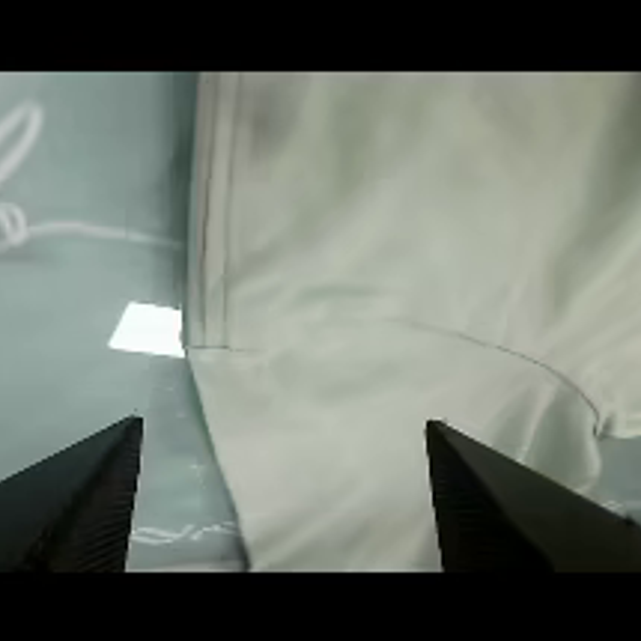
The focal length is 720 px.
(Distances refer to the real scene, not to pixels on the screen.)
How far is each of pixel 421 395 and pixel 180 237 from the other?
0.134m

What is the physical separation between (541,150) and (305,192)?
87mm

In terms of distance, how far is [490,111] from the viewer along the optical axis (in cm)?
22.2

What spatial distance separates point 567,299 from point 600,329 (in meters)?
0.035

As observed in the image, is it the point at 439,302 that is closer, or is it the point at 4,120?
the point at 4,120

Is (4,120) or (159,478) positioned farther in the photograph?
(159,478)

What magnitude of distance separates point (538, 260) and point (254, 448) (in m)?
0.127

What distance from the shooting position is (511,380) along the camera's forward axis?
0.313m

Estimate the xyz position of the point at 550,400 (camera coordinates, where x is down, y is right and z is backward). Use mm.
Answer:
(38, 107, -339)

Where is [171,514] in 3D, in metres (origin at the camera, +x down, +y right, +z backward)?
(0.072, -0.056, -0.264)

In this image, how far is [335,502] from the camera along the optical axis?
30.9 centimetres

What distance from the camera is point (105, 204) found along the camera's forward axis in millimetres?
181

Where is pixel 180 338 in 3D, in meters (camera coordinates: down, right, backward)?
(0.005, -0.043, -0.218)

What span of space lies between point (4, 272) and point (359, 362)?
128 millimetres

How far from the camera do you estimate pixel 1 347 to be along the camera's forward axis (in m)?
0.190

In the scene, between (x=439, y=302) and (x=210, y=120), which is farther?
(x=439, y=302)

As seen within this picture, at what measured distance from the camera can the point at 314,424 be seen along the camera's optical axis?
0.270 meters

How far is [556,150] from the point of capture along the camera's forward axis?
245mm

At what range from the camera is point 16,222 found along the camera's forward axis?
6.79 inches

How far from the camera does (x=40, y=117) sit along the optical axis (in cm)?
16.0

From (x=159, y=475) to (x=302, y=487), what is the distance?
6.6 centimetres
